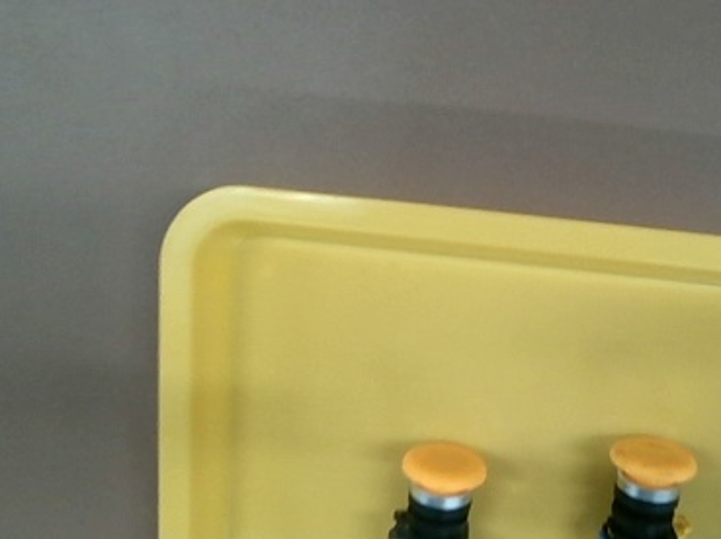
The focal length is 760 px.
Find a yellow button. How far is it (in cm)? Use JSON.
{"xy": [444, 467], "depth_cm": 34.2}
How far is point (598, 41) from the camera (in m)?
0.317
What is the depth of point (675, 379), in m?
0.350
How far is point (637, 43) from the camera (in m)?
0.317
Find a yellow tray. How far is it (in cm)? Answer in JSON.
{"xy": [340, 331], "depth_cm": 35.3}
